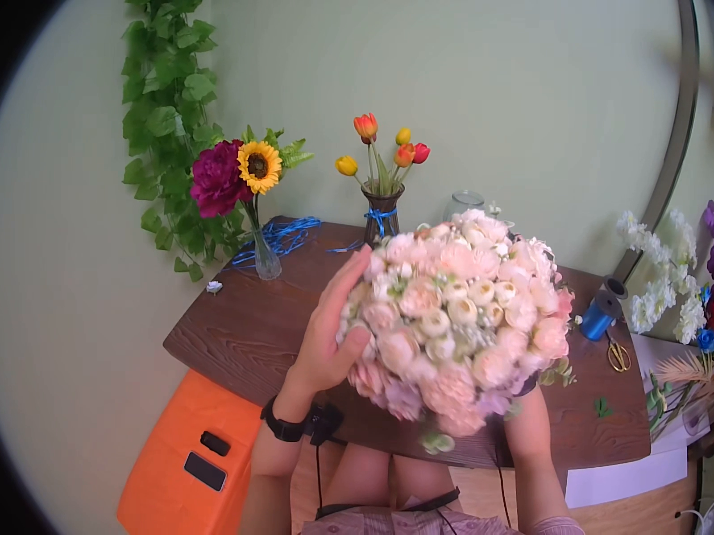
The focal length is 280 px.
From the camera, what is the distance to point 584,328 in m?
0.477

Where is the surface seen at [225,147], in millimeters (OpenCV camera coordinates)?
(-252, -223, 438)

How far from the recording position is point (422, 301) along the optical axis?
8.78 inches

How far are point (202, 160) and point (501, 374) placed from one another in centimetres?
57.4

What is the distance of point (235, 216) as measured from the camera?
851 millimetres

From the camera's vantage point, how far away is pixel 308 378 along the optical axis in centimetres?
25.7

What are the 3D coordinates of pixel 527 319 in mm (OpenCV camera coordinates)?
(147, 46, 202)

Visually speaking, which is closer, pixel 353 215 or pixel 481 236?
pixel 481 236

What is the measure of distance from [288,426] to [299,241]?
1.956 feet

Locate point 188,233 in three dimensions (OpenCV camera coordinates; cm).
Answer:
(-54.1, -10.9, 75.4)

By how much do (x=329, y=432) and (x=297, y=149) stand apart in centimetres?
52.1

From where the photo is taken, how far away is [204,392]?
2.486ft

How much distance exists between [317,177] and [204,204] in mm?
541

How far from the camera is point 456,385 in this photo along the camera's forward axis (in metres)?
0.201

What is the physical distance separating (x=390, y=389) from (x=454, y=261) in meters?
0.133

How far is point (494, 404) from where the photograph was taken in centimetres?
21.1

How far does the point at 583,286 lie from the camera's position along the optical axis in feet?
1.963

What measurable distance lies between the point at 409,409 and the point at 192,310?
0.627 m

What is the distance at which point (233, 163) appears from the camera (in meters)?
0.431
